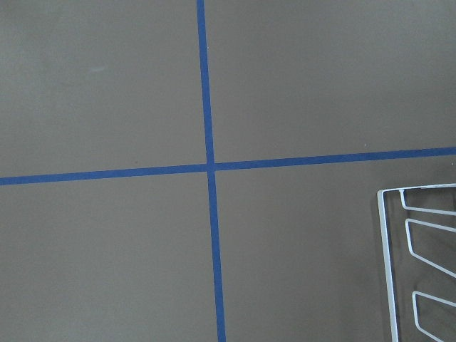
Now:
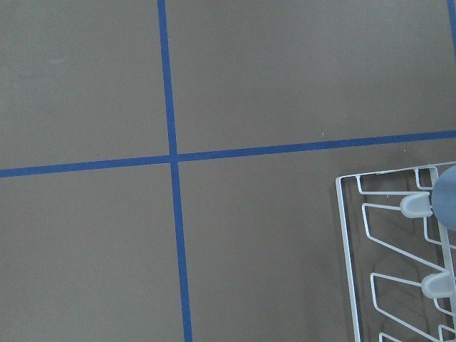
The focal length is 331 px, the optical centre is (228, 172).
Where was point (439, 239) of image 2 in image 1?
out of view
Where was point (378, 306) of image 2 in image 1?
[420, 326]
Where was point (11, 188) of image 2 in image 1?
[53, 193]
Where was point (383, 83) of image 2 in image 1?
[431, 92]
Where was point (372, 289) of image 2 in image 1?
[414, 308]
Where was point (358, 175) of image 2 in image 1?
[401, 189]
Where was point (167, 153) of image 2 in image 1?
[204, 162]
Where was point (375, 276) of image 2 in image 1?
[417, 294]
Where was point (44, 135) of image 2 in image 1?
[85, 141]
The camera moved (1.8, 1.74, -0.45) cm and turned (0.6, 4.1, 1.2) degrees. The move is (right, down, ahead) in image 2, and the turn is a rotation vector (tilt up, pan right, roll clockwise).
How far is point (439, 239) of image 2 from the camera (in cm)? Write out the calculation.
Match in image 1: out of view, so can't triangulate
Depth ≈ 43.0 cm
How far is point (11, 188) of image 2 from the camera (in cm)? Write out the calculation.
Match in image 1: (53, 193)
Lens distortion: small
Without the rotation = (53, 193) rotated by (-0.6, -4.1, -1.2) degrees = (22, 202)
Parallax in y = 202 - 188 = 14 px
Pixels from centre = 202 - 172 = 30 px
Depth = (focal length × move down - pixels from centre × move ahead) / parallax = (331 × 1.74 - 30 × (-0.45)) / 14 = (575.94 - (-13.5)) / 14 = 589.44 / 14 = 42.1 cm
